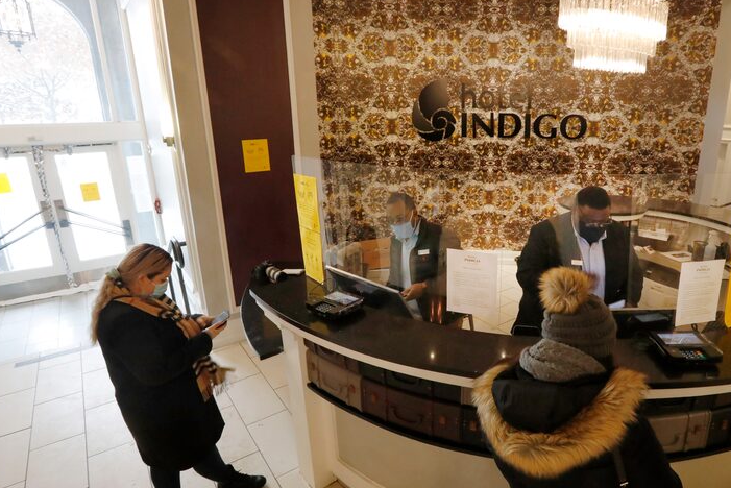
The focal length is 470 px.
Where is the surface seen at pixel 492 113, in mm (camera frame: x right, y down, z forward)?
(1413, -1443, 5200)

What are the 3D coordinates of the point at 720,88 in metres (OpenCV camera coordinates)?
(3.50, -1.54, 4.54)

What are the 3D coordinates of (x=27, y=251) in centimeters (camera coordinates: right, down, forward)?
(-386, 10, 559)

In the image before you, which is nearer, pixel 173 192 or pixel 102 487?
pixel 102 487

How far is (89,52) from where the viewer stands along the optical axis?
5596 mm

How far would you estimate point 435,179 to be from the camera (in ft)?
7.14

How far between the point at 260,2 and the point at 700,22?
4.10 meters

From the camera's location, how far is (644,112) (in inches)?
191

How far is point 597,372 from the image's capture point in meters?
1.10

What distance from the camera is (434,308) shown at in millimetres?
2048

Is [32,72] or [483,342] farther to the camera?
[32,72]

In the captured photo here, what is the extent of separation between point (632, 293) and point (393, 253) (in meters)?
1.04

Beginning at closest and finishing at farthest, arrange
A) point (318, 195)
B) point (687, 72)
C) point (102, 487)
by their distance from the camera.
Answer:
point (318, 195) → point (102, 487) → point (687, 72)

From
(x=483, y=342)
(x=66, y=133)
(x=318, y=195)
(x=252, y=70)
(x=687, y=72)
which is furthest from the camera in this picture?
(x=66, y=133)

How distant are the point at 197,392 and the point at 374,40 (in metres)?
4.08

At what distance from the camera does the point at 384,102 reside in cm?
511

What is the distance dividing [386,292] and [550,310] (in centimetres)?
107

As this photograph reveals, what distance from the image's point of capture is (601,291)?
1.97 m

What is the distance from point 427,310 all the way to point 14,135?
5.25m

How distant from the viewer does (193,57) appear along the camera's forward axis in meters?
3.51

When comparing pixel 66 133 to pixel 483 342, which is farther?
pixel 66 133

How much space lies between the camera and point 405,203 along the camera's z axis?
2.25m

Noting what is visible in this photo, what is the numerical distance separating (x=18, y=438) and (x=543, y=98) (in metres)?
5.40
